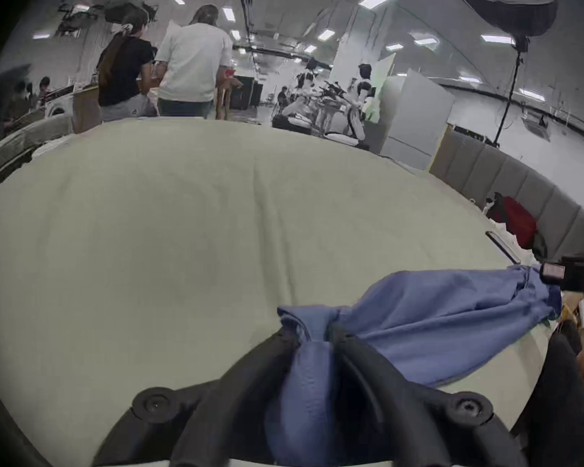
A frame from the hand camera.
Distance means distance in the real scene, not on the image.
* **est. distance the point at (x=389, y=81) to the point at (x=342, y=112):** 1.105 m.
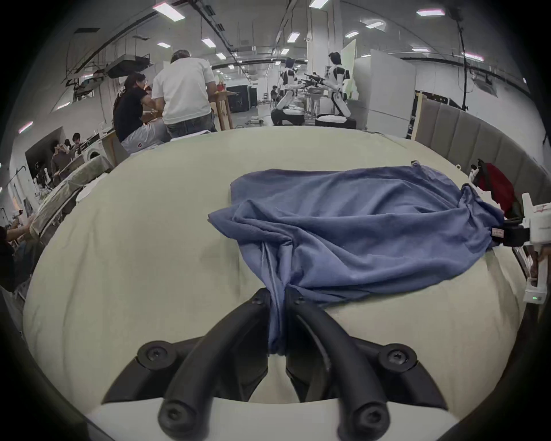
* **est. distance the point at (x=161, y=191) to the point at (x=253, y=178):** 0.226 m.
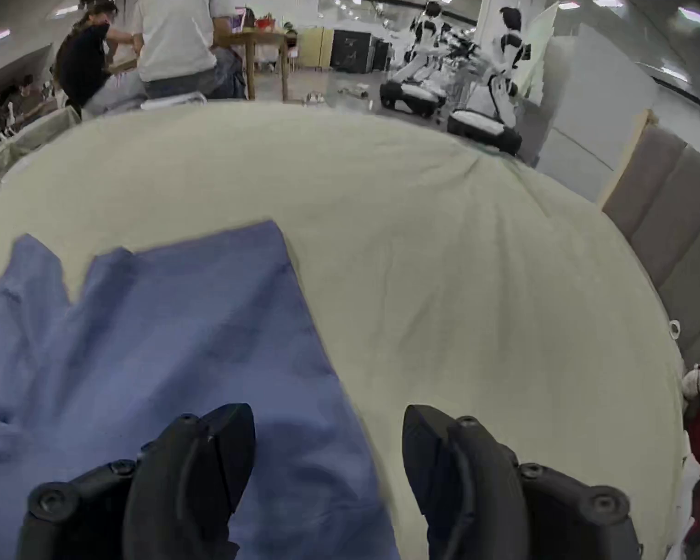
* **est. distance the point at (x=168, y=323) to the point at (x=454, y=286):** 0.203 m.
